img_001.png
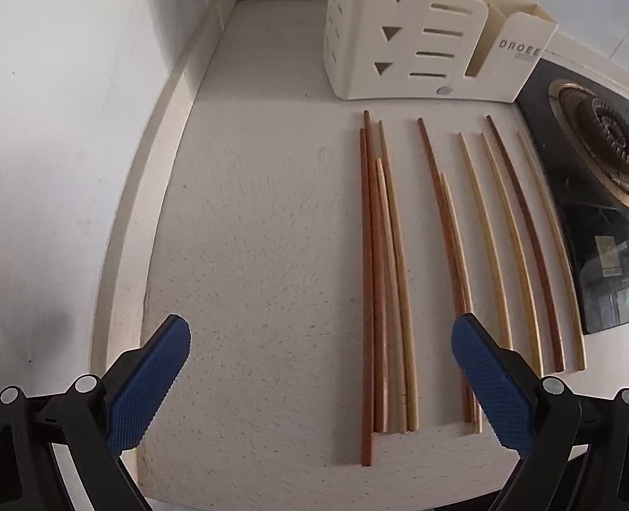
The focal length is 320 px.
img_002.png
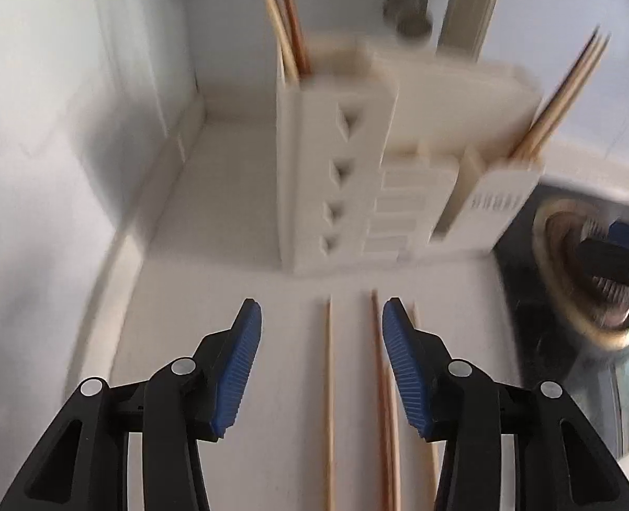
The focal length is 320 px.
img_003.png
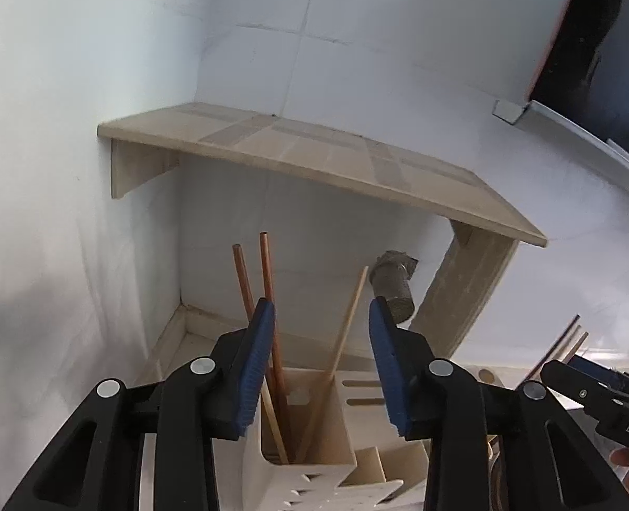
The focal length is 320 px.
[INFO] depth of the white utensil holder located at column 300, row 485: 17 centimetres.
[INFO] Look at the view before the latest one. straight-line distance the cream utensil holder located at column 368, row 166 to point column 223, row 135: 27 centimetres.
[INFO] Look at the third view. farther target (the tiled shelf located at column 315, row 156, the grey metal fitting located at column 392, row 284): The grey metal fitting.
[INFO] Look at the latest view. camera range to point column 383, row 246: 34 centimetres.
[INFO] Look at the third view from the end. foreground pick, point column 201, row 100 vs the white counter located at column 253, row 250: The white counter located at column 253, row 250.
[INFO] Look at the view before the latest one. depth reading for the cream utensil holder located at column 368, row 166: 18 centimetres.
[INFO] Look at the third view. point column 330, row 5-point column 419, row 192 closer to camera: Point column 419, row 192.
